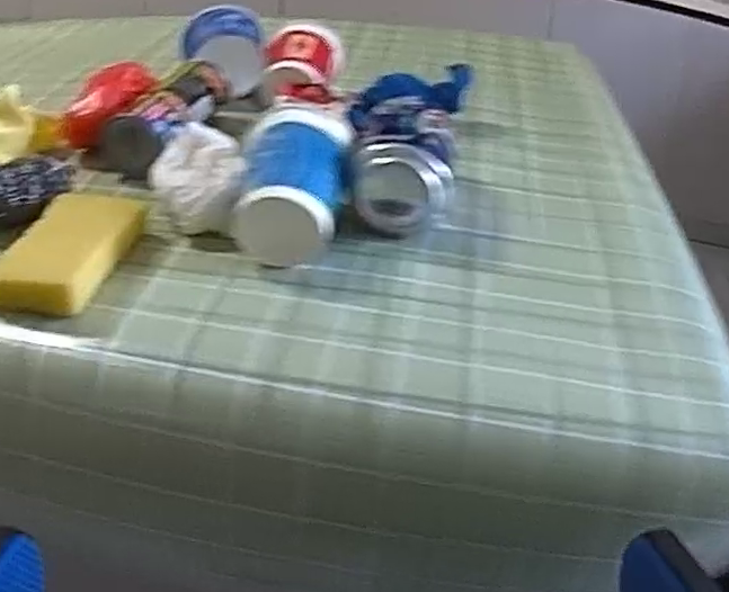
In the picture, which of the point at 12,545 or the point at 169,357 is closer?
the point at 12,545

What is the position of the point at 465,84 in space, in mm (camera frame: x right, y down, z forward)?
(84, -174, 543)

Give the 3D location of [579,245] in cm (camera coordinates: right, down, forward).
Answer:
(14.0, -3.3, 43.0)

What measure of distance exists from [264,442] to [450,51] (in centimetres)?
57.8

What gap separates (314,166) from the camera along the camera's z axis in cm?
38.3

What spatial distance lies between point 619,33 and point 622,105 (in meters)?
0.222

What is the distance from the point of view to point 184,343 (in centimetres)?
33.2

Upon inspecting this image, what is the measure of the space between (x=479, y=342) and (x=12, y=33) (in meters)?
0.807

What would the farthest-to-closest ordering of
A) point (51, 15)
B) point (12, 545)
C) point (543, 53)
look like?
point (51, 15) → point (543, 53) → point (12, 545)

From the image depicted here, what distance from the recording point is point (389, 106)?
0.454 m

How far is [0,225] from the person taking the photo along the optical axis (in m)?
0.402

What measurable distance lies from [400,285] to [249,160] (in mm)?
115

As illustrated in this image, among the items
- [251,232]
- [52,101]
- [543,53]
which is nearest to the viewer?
[251,232]

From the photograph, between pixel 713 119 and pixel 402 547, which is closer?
pixel 402 547

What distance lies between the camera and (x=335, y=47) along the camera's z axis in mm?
581

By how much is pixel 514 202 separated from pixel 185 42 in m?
0.331

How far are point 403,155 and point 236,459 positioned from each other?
19.3 centimetres

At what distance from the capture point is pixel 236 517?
0.324 meters

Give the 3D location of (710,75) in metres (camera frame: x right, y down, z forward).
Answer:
(1.006, -0.647, 1.745)

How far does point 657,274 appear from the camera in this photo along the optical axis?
1.342ft

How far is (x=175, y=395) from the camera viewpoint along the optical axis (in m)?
0.313

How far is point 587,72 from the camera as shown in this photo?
742 millimetres

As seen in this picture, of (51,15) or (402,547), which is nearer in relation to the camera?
(402,547)
